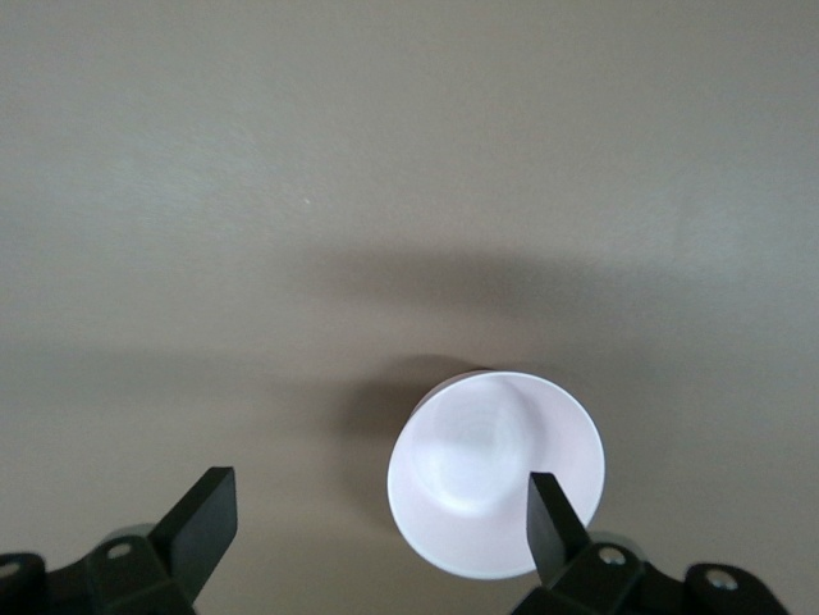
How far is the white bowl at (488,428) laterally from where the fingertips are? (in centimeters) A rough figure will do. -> 5 cm right
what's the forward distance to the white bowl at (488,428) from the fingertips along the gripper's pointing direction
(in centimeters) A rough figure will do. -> 13 cm
